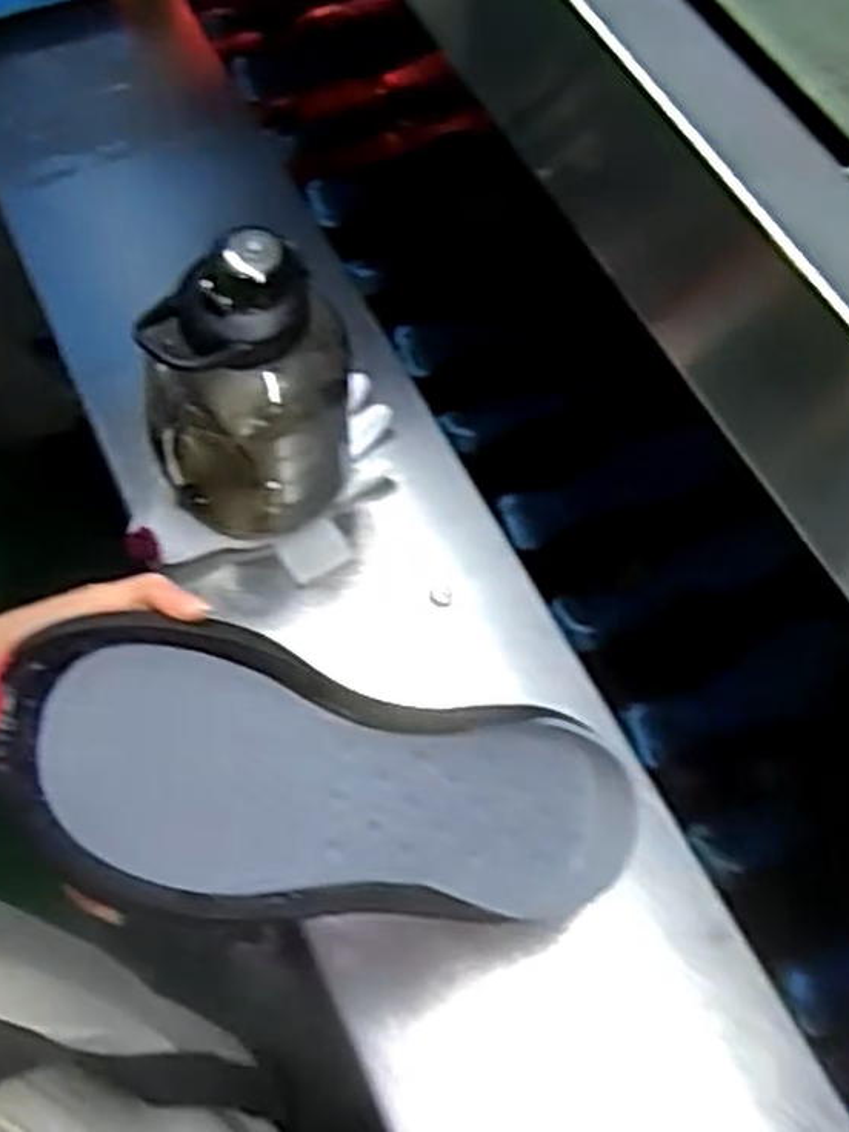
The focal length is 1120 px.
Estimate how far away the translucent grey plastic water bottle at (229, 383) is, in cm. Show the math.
Endpoints: (241, 226), (241, 540)
True size ≈ 20.3 cm
Size in the image = 540 − 226 = 314 px
Depth = focal length × true size / size in the image = 1120 × 20.3 / 314 = 72.4 cm
